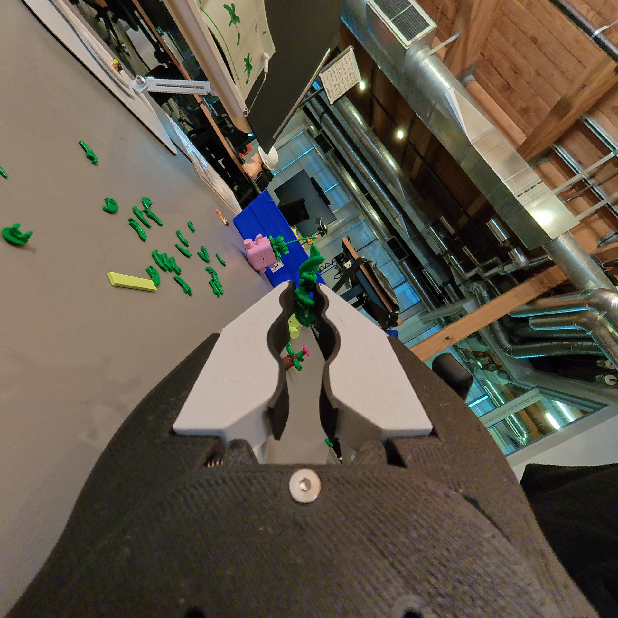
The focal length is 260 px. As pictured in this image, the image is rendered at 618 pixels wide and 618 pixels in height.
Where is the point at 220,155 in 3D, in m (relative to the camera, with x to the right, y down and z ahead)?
(-0.823, -1.421, 2.408)

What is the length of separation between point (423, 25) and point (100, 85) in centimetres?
343.2

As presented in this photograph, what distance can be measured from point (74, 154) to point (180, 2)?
0.803 ft

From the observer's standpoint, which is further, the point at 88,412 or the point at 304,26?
the point at 304,26

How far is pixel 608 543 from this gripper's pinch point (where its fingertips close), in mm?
328

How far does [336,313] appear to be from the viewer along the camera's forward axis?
10.7cm

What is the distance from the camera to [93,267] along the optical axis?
0.14 metres

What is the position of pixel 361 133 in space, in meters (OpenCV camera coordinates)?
(1.003, -3.367, 4.972)

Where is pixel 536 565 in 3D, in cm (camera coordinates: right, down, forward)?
(3.8, 4.3, 4.4)

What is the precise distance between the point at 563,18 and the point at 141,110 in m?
3.44

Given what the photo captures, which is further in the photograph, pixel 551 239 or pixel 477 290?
pixel 477 290

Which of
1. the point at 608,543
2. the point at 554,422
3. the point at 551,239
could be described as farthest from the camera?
the point at 554,422

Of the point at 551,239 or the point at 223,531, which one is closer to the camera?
the point at 223,531

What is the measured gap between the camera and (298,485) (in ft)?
0.17

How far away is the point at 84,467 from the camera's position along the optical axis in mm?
88

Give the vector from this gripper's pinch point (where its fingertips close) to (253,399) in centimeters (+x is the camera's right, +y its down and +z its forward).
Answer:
(-1.5, 3.9, -8.2)

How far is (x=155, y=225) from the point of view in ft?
0.78

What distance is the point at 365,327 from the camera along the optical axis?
98 mm

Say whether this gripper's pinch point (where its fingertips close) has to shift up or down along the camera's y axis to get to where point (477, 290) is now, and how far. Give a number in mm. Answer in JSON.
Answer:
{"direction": "up", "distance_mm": 256}

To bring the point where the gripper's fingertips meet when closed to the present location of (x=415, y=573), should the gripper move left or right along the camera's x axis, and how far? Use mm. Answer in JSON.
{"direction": "right", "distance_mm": 16}

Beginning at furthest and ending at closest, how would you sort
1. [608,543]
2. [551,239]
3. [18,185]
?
[551,239]
[608,543]
[18,185]

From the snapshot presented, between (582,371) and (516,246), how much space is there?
166.9 cm

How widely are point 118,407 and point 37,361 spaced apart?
33 millimetres

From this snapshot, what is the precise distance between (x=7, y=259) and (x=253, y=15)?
46.6cm

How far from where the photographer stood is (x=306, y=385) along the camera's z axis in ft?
1.27

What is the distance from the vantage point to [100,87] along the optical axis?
0.31m

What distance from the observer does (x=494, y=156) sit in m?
2.38
